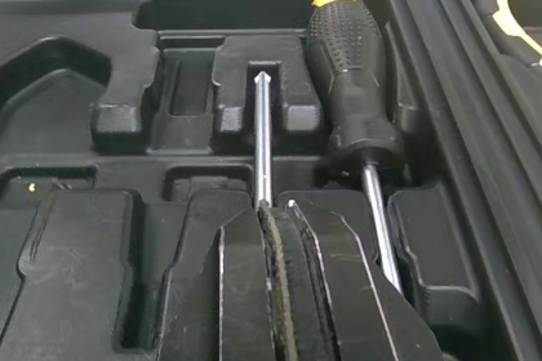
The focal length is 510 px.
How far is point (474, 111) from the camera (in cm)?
13.2
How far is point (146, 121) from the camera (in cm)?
15.0
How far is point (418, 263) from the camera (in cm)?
10.8
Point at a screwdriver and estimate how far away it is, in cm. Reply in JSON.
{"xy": [346, 48], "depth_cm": 15.6}
